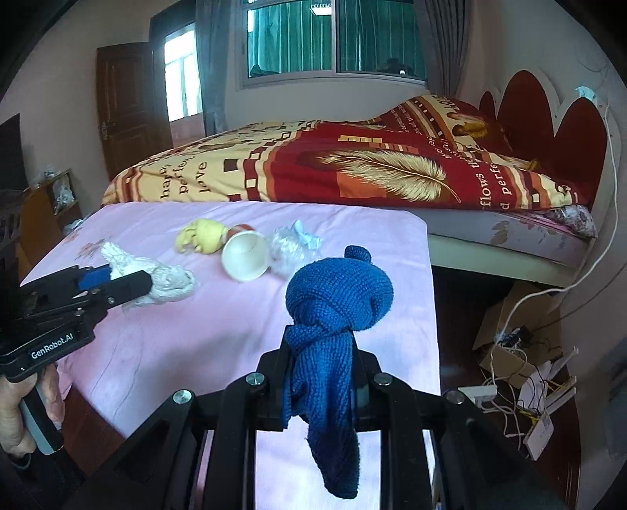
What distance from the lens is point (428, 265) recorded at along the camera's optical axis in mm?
347

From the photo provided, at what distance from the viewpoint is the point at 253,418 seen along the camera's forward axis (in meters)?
0.064

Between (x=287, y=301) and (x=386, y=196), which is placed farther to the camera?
(x=386, y=196)

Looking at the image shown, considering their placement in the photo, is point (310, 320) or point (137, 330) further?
point (137, 330)

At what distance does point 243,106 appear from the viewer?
1.715 meters

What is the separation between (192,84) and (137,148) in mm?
960

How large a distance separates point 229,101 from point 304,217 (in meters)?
2.034

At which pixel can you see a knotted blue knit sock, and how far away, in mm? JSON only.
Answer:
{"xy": [337, 306], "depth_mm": 97}

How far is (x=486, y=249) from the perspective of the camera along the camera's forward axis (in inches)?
21.45

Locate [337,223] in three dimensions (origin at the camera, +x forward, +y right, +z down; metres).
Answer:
(0.453, 0.040, -0.089)

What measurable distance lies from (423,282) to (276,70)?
2.200 metres

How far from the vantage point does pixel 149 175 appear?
2.165ft

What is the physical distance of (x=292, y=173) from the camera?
1.779 feet

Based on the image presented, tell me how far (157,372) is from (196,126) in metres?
2.901

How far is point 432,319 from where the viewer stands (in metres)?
0.263

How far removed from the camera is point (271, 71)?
5.091 feet

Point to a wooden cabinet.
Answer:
(51, 208)

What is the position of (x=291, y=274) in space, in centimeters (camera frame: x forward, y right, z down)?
(31.3, -3.2, 0.5)

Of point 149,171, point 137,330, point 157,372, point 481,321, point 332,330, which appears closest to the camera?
point 332,330
